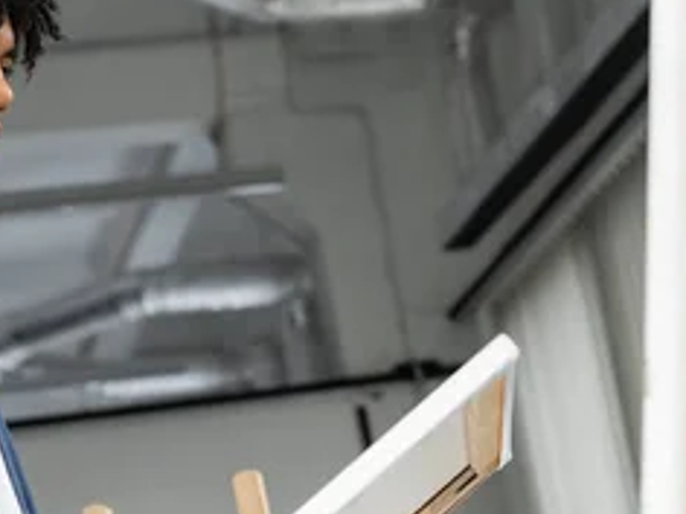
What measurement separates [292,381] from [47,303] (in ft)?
3.28

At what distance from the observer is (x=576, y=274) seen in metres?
6.96

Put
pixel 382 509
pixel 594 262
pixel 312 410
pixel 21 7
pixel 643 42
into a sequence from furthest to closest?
pixel 312 410 → pixel 594 262 → pixel 643 42 → pixel 21 7 → pixel 382 509

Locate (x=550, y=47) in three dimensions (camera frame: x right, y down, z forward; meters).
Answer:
(0.51, -0.52, 6.05)

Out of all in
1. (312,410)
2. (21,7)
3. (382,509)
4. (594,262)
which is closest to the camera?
(382,509)

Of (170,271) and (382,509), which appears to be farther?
(170,271)

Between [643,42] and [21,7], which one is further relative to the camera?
[643,42]

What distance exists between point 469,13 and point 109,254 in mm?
1568

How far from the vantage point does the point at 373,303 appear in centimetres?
778

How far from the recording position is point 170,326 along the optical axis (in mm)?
7730

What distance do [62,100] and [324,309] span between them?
153cm

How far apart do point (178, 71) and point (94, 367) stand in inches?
63.8

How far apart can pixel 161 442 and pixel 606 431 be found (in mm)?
1888

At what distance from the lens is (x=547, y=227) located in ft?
23.0

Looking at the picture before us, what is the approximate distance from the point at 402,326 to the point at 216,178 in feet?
3.80

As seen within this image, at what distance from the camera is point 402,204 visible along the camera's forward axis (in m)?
7.40

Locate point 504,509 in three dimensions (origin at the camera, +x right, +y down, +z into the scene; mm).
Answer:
(518, 813, 7872)

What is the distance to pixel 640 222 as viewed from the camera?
6.41m

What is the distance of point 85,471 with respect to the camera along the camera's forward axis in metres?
8.13

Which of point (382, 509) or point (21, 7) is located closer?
point (382, 509)

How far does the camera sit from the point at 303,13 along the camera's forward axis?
19.4ft

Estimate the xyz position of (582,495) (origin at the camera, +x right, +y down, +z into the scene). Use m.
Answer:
(0.70, 0.69, 7.14)

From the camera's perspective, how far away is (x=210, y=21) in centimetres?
634
